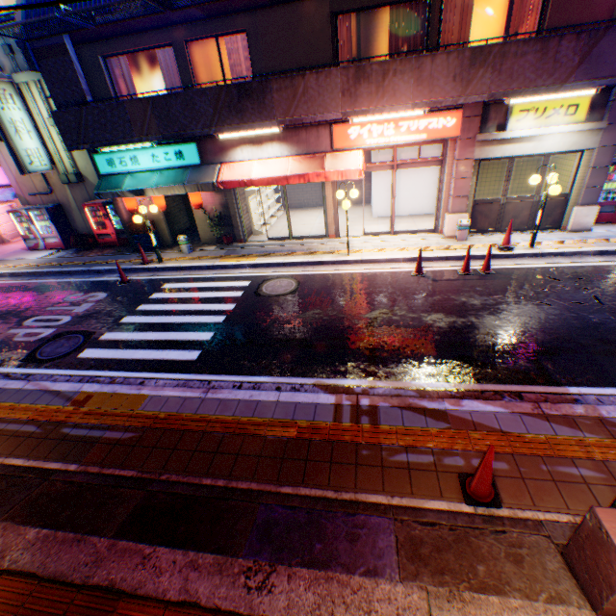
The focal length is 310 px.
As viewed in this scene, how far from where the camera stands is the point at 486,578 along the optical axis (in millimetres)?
2914

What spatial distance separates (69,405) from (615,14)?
15031 millimetres

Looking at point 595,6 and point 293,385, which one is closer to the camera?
point 293,385

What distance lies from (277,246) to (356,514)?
10.4m

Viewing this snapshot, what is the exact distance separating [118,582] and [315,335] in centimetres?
515

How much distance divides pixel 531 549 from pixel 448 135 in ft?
35.1

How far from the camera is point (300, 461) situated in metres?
4.35

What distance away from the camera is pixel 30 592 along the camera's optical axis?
319 cm

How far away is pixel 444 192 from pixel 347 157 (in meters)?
3.68

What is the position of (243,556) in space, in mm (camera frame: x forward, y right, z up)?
(3242, -684, -2619)

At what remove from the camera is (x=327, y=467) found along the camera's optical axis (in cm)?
423

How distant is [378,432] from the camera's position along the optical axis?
4.62 m

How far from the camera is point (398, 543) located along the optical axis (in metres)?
3.28

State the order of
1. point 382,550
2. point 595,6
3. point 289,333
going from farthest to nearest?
1. point 595,6
2. point 289,333
3. point 382,550

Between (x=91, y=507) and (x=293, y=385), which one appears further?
(x=293, y=385)

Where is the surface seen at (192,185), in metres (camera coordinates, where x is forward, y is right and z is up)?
(11.28, -4.21, 4.49)

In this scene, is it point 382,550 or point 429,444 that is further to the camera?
point 429,444

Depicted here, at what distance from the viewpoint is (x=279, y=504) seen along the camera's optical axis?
12.5 ft

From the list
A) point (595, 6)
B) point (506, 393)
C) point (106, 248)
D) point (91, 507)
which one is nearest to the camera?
point (91, 507)

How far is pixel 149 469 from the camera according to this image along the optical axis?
4488 millimetres

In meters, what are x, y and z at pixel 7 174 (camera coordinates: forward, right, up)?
(15.07, -14.72, 6.52)

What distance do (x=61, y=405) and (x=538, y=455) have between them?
7918 mm

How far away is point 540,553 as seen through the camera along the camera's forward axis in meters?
3.09
